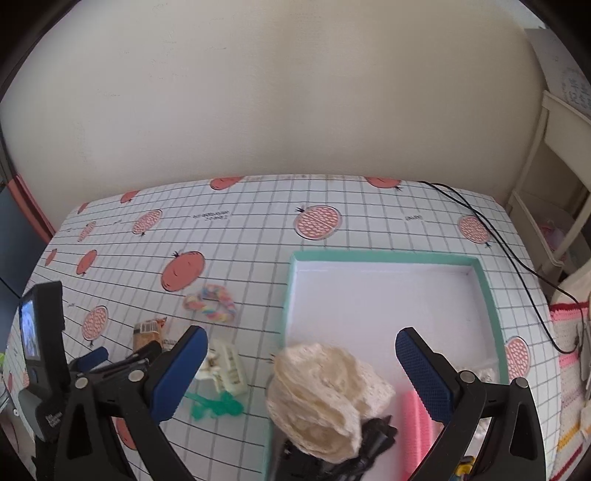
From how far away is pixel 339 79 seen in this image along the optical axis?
0.28 metres

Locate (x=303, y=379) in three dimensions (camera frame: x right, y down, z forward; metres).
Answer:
(0.002, 0.067, 0.118)

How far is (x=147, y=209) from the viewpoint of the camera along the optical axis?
1.248ft

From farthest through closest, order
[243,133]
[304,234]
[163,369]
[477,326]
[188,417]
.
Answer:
[243,133] > [304,234] > [477,326] > [188,417] > [163,369]

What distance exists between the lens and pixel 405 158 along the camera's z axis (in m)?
0.37

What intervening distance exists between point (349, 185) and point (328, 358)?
28.7cm

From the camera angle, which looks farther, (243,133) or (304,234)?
(243,133)

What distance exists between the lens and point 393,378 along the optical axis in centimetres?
17.6

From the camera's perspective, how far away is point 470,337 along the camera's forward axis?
0.18 metres

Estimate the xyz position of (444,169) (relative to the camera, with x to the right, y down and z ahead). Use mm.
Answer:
(292, -185, 366)

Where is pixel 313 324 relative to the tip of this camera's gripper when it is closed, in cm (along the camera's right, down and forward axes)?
(1.2, 2.6, 8.8)

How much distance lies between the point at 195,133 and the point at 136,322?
0.37 m

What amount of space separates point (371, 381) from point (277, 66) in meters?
0.43

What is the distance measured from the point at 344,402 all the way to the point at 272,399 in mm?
57

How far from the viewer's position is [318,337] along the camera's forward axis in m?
0.21

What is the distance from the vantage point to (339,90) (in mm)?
298

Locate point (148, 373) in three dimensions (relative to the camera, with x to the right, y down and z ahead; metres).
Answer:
(-0.055, 0.041, 0.062)

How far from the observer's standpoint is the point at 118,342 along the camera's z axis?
0.701ft

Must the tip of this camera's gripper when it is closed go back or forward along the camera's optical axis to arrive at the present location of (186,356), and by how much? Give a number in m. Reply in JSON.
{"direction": "back", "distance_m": 0.050}

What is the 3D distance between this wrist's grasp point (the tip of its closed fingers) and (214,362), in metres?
0.09

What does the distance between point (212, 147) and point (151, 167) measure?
0.20m

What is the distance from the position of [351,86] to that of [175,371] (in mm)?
416

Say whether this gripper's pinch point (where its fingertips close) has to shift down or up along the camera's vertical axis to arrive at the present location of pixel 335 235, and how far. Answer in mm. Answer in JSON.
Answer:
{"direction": "up", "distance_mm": 69}

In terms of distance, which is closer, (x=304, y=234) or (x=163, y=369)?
(x=163, y=369)

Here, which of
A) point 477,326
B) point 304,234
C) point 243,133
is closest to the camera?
point 477,326

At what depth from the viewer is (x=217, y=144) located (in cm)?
40.0
